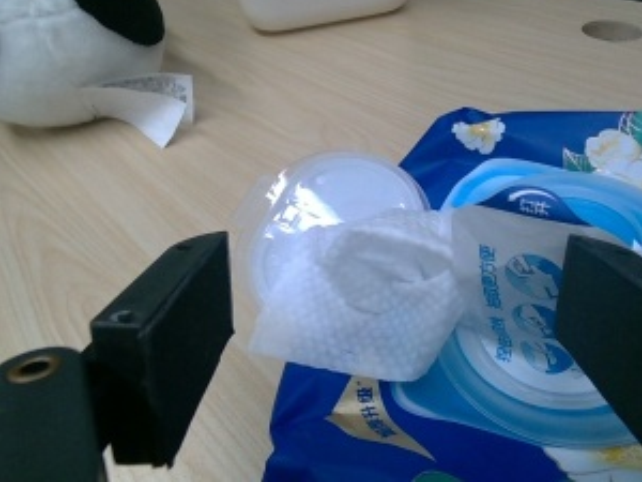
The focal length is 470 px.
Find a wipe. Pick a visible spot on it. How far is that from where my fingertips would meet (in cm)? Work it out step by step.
Where the fingertips would meet: pixel (385, 252), depth ≈ 11.2 cm
Wipe: pixel (362, 303), depth ≈ 14.6 cm
Forward = object depth − fingertip depth = 14.6 − 11.2 = 3.4 cm
Right of the fingertips ≈ -0.4 cm
Down from the fingertips ≈ 1.8 cm
Straight-line distance = √(forward² + right² + down²) = √(3.4² + (-0.4)² + 1.8²) = 3.9 cm
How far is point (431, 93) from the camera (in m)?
0.343
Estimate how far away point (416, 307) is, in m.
0.137
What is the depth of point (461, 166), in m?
0.201
